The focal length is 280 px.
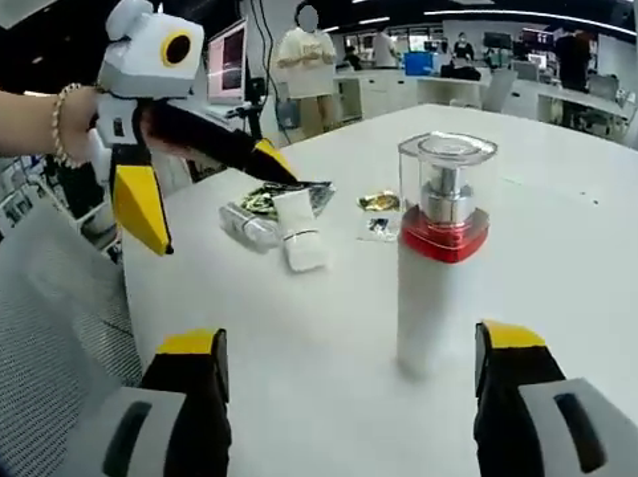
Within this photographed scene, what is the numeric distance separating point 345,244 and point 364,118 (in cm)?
301.4

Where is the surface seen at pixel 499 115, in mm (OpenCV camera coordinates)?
(647, -433, 787)

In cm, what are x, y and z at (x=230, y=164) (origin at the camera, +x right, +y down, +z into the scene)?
(-7.8, -6.1, 22.8)

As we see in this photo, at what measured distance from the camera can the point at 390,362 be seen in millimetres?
203

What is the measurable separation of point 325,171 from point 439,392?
0.455 meters

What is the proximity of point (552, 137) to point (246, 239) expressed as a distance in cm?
82.9

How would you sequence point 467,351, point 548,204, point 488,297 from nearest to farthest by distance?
point 467,351, point 488,297, point 548,204

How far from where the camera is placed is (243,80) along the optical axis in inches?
24.75

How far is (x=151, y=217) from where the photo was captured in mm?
131

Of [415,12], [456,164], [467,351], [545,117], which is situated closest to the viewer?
[456,164]

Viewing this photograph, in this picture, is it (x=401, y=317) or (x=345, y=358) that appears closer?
(x=401, y=317)

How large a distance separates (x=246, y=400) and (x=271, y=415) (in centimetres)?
2.5

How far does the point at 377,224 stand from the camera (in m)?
0.358

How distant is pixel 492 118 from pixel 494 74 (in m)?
1.408

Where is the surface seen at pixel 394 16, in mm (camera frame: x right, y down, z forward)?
(1462, -4597, 4319)

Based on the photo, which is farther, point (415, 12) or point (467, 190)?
point (415, 12)

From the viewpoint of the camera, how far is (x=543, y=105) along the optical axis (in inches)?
61.34

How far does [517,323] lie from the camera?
195mm

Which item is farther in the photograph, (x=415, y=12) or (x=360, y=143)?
(x=415, y=12)

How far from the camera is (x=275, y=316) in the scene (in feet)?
0.871

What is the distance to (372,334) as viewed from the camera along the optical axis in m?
0.229

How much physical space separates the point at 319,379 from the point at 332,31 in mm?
6183

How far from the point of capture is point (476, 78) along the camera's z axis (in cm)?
188.4
